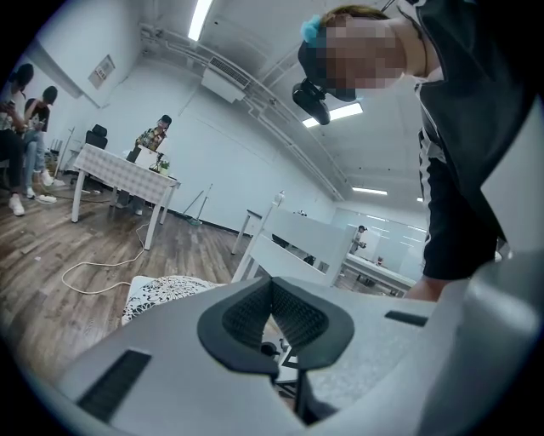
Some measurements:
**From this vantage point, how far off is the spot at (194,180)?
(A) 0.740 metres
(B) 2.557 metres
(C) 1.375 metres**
(B)

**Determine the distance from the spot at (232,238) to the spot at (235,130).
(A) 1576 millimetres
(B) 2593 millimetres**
(B)

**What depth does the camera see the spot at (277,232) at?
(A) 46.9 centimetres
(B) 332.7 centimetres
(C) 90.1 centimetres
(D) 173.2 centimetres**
(A)

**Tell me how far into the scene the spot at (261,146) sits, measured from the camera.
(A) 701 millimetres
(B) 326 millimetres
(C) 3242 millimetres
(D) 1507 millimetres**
(C)

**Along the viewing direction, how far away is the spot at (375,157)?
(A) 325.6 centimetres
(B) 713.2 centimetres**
(A)

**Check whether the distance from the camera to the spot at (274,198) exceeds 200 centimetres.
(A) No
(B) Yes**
(B)

